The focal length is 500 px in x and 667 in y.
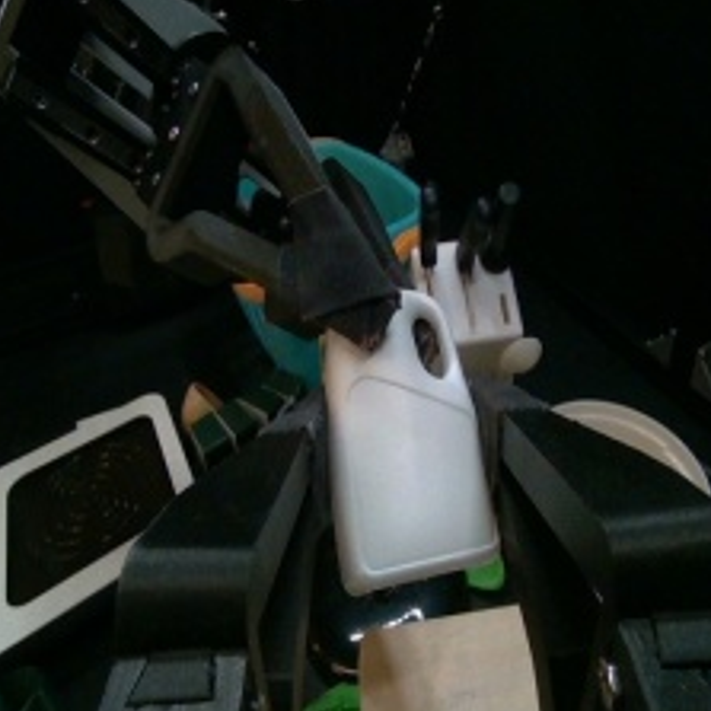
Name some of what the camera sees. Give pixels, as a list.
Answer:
- detergent (403, 412)

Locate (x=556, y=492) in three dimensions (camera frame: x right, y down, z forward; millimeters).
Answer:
(36, 18, 87)

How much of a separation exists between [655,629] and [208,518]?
2.70 inches

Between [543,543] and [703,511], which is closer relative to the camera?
[703,511]

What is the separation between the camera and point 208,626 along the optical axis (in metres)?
0.072

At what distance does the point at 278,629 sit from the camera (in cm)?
10.6

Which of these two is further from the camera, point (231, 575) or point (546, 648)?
point (546, 648)

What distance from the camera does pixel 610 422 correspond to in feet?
1.311

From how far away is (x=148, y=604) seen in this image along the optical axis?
7.3cm

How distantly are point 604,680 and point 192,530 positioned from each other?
0.066 meters

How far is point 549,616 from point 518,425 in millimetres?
31

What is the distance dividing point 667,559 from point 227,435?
1.248 ft

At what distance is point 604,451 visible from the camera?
90 mm

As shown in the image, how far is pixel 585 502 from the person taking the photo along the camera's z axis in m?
0.078

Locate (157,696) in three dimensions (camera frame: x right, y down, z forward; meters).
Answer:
(-0.027, 0.035, 0.070)

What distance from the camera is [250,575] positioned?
0.073 metres

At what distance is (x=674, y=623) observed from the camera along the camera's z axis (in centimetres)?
7.0
